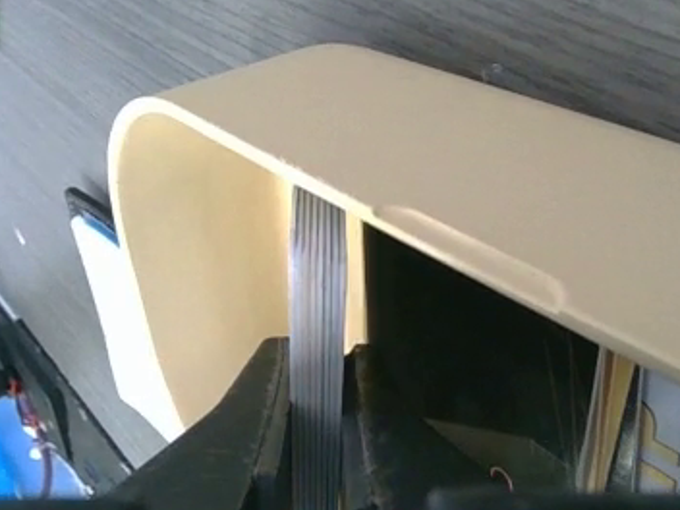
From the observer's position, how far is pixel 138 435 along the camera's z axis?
41.4cm

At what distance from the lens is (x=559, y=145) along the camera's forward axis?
105 mm

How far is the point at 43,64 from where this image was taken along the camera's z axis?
30.0cm

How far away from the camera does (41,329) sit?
508 mm

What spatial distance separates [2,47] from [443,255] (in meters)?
0.300

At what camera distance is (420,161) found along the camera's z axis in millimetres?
101

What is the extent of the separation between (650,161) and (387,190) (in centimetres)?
3.3

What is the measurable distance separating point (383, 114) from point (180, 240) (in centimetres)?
6.5

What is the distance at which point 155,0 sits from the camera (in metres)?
0.211

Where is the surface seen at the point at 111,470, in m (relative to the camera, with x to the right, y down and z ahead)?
(-0.138, 0.130, 0.502)

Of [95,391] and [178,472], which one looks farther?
[95,391]

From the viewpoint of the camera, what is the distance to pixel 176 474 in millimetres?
85

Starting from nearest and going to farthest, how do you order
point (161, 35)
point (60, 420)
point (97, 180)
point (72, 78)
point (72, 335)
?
point (161, 35)
point (72, 78)
point (97, 180)
point (72, 335)
point (60, 420)

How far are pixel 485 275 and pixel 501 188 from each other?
0.67 inches

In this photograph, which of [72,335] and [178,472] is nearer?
[178,472]

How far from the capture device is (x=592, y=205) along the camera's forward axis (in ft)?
0.296

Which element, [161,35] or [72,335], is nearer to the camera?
[161,35]

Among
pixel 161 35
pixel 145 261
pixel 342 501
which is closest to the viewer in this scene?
pixel 342 501

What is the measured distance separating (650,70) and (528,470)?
66 mm

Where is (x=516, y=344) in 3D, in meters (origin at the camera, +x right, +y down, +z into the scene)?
(0.027, 0.014, 0.126)

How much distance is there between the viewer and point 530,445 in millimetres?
133

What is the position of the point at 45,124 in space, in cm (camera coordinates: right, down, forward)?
(-11.7, -5.2, 33.0)

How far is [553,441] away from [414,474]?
5.4cm
